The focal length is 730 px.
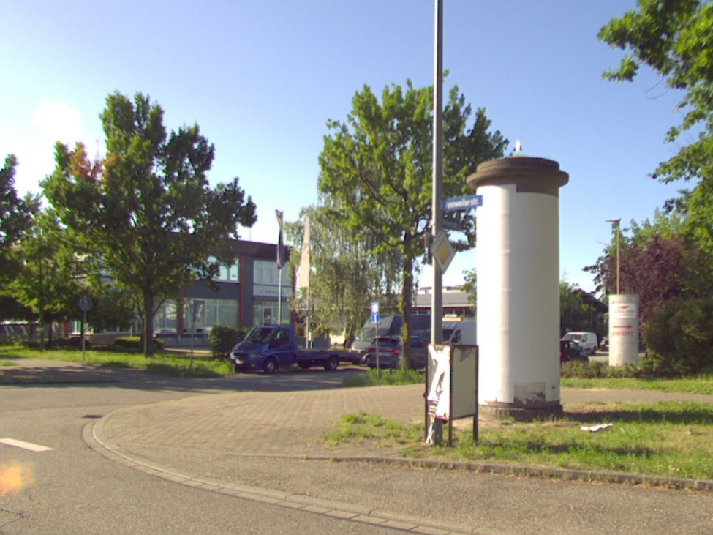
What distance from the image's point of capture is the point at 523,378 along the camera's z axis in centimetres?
1124

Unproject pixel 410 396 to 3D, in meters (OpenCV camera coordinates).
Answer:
(1.34, 3.10, 17.83)

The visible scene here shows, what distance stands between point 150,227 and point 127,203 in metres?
3.02

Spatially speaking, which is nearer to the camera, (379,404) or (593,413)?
(593,413)

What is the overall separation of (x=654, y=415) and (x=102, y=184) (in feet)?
92.6

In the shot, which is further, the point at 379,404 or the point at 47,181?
the point at 47,181

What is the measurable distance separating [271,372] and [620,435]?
2257cm

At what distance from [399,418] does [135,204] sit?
2327 cm

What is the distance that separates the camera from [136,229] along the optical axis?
104 feet

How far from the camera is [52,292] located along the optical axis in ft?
130

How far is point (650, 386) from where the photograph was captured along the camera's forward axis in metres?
16.6

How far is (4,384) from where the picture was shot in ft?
80.0

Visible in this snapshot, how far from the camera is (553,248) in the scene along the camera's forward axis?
457 inches

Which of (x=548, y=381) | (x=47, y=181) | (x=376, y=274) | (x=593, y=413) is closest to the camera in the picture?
(x=548, y=381)

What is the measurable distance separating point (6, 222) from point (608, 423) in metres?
29.8

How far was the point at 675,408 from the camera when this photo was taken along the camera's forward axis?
12.4 metres

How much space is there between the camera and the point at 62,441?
1103cm

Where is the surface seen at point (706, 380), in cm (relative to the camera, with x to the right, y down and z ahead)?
(900, 283, 1839)

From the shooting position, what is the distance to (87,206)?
31.4 metres

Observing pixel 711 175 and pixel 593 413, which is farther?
pixel 711 175

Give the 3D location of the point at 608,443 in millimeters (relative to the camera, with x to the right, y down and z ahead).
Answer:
(3238, 2187, 9156)

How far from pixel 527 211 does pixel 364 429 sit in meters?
4.21

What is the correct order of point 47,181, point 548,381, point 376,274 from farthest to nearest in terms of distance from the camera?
1. point 376,274
2. point 47,181
3. point 548,381
